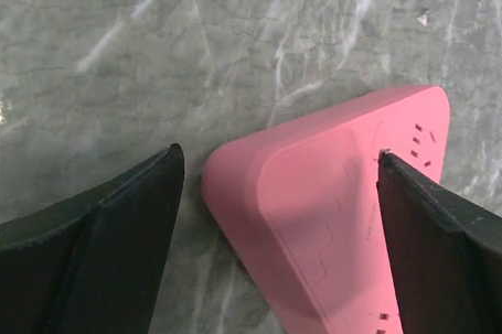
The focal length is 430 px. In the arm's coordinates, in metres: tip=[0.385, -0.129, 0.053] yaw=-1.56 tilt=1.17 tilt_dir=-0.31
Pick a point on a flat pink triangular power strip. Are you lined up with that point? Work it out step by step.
Flat pink triangular power strip: at (331, 248)
Going straight down, the gripper lands at: (279, 159)
Gap right in the picture ≈ 0.022 m
Gap up in the picture ≈ -0.030 m
Picture right, in the arm's axes = (cos(yaw), sin(yaw)) = (cos(-1.56), sin(-1.56)) = (0.011, -1.000)
Picture up, in the arm's axes = (-sin(yaw), cos(yaw)) = (1.000, 0.011)
Move = gap right × picture right + gap up × picture up = 0.022 × (0.011, -1.000) + (-0.030) × (1.000, 0.011) = (-0.030, -0.022) m
New position = tip + move = (0.385, -0.129) + (-0.030, -0.022) = (0.355, -0.151) m
Distance to move = √((-0.030)² + (-0.022)²) = 0.037 m
Lined up (within 0.02 m)? 0.037 ≥ 0.02, so no
